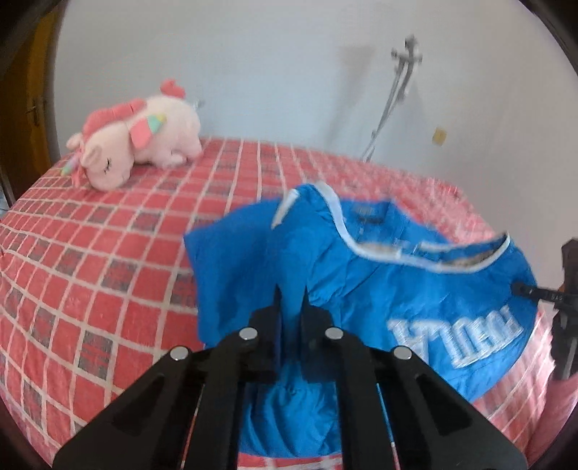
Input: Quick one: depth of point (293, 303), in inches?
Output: approximately 4.2 in
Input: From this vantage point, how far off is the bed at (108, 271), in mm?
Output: approximately 198 mm
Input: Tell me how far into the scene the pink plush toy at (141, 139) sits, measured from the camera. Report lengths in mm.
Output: approximately 290 mm
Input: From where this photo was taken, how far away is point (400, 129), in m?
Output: approximately 0.906 m
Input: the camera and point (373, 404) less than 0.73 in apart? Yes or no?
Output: no
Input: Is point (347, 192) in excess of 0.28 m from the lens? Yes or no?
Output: yes
